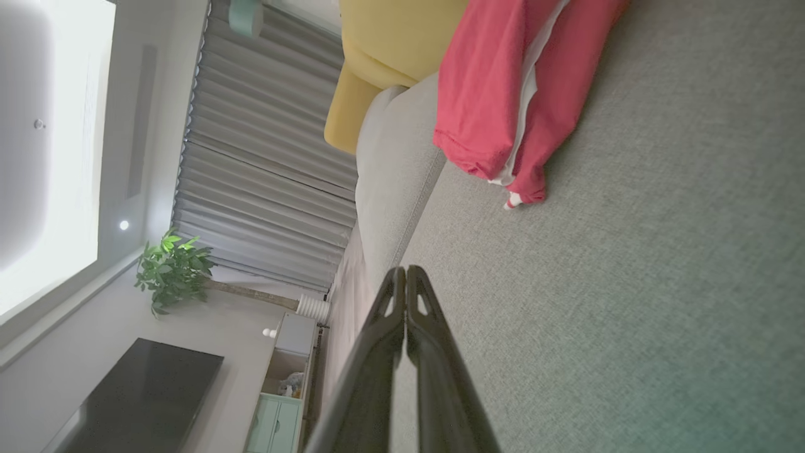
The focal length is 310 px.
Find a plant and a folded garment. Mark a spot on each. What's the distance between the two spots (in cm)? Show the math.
Plant: pixel (173, 270), depth ≈ 296.8 cm
Folded garment: pixel (503, 94), depth ≈ 18.6 cm
Difference across the image ≈ 231.3 cm
Depth difference = 296.8 − 18.6 = 278.2 cm
Total distance = √(difference across the image² + depth difference²) = √(231.3² + 278.2²) = 361.8 cm
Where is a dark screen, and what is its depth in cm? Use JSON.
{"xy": [138, 397], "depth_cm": 212.9}
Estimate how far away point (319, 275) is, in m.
4.199
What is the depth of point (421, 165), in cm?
60.8
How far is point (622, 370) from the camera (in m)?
0.123
